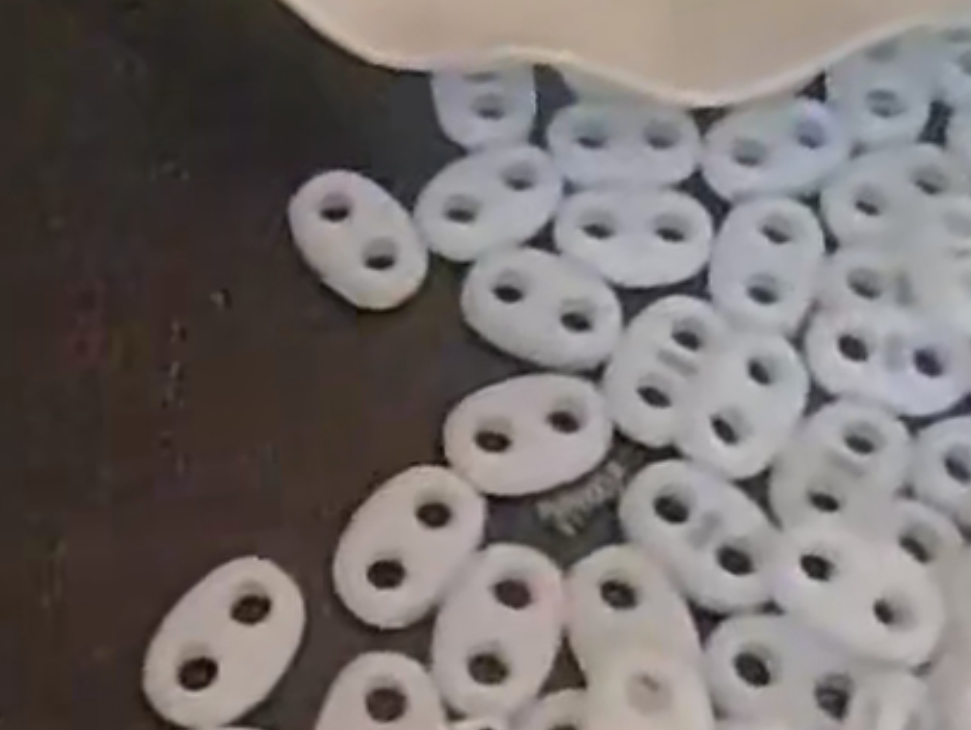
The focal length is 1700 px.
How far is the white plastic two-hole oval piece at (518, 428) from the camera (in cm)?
22.5
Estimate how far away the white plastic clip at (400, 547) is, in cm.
21.6
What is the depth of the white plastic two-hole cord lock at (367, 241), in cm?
24.1
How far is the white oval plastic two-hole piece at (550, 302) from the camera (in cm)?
23.6
